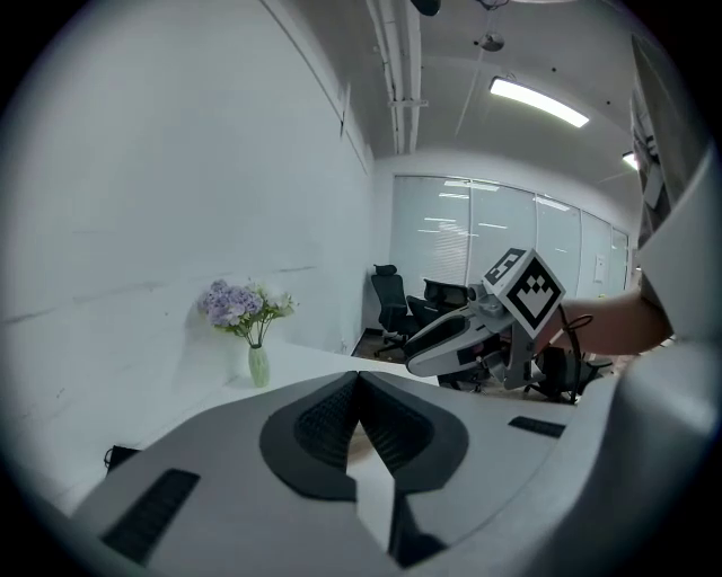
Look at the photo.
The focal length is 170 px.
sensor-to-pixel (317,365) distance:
20.9 inches.
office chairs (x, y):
(389,299)
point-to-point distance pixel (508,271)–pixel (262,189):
24.6 inches.
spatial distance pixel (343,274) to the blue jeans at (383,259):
No blue jeans in this image.
